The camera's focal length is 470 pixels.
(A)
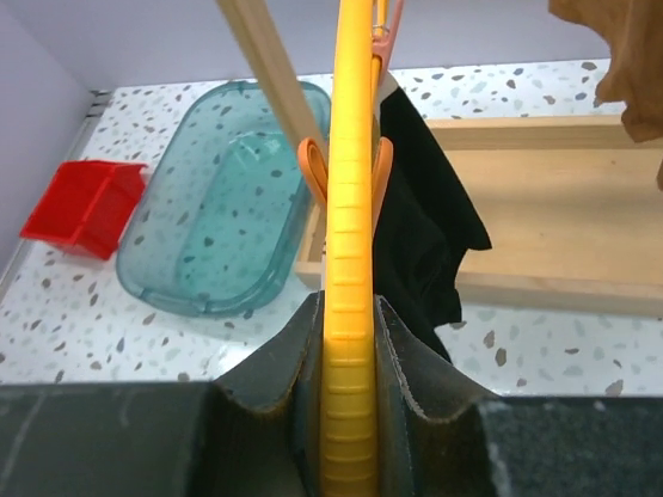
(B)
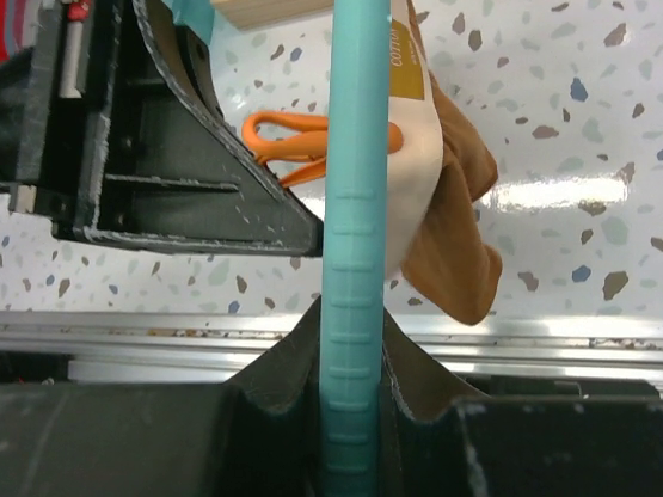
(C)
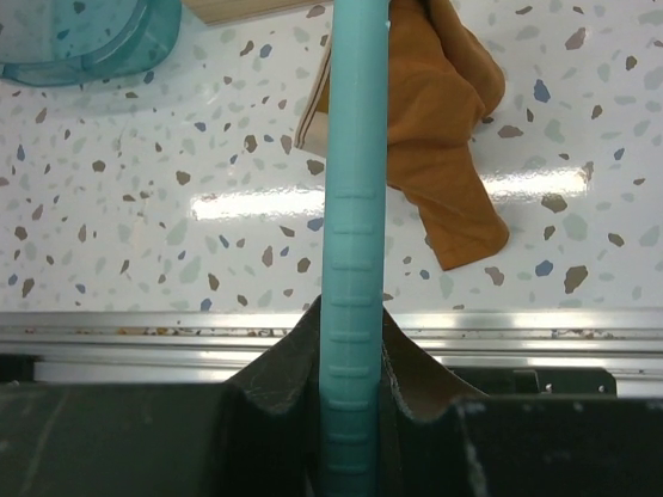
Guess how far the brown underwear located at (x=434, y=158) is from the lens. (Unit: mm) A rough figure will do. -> roughly 322 mm
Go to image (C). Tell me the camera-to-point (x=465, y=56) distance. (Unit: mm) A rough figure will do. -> roughly 319 mm
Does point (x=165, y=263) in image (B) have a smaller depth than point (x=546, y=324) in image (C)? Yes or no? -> no
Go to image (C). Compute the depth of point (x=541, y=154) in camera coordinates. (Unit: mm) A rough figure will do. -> roughly 402 mm
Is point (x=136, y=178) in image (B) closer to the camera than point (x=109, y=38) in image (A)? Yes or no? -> yes
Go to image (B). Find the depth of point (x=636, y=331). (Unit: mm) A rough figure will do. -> roughly 358 mm
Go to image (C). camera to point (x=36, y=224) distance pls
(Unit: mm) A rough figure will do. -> roughly 578 mm
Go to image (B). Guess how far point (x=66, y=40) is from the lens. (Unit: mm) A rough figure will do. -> roughly 176 mm
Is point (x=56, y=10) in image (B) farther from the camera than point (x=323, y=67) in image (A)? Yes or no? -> no
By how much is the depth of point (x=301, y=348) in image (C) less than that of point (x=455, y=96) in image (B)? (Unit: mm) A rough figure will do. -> 330 mm
